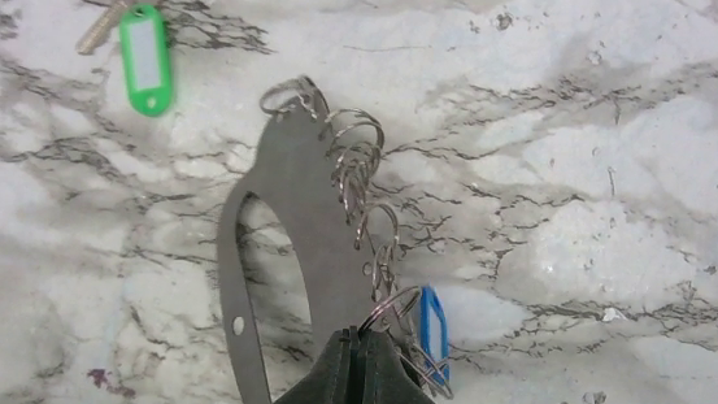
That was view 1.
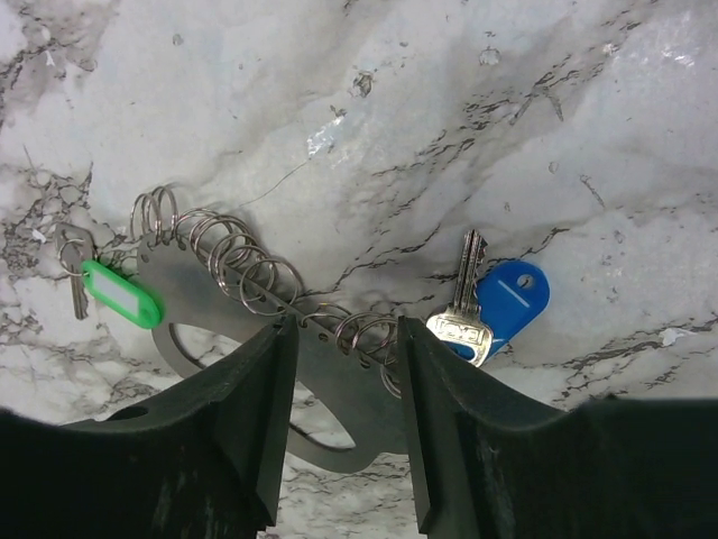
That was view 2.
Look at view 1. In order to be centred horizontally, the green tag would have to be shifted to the right.
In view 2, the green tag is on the left.
